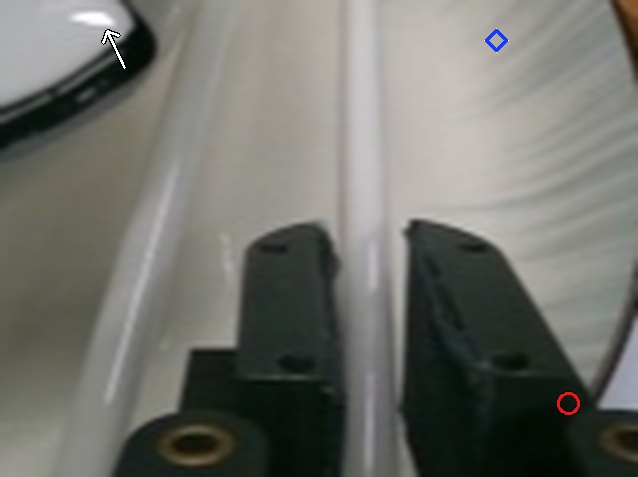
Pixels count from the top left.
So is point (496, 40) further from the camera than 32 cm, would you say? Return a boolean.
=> False
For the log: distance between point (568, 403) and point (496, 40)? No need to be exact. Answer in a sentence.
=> I'd say 9 cm.
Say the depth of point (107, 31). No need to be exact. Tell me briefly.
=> Around 6 cm.
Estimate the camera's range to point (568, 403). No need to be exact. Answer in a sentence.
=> I'd say 7 cm.
